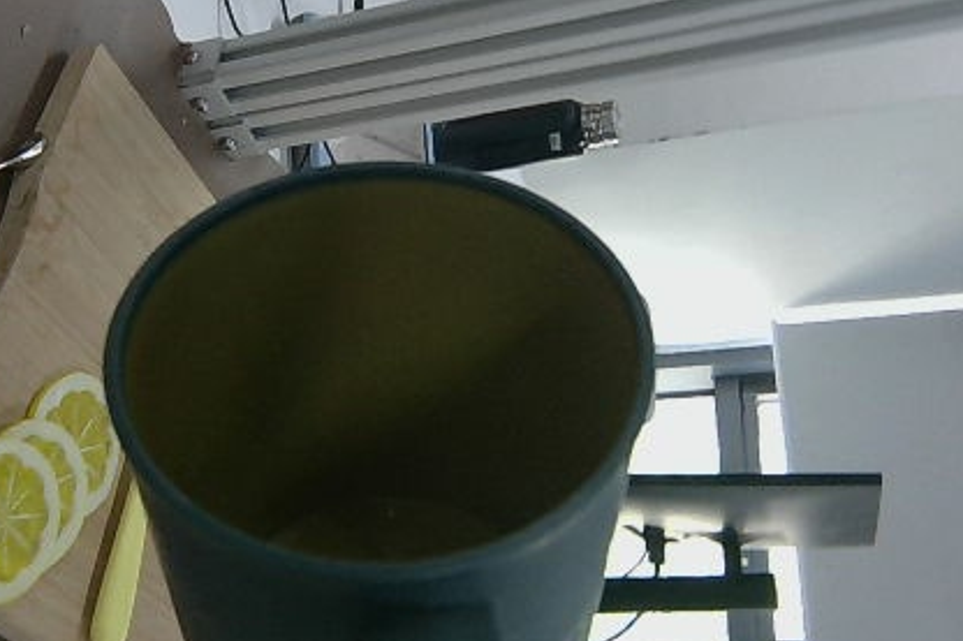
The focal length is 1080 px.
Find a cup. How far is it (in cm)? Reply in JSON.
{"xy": [380, 373], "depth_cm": 20.2}
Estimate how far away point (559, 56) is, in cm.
52.6
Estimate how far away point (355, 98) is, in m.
0.564
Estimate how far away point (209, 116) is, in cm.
58.8
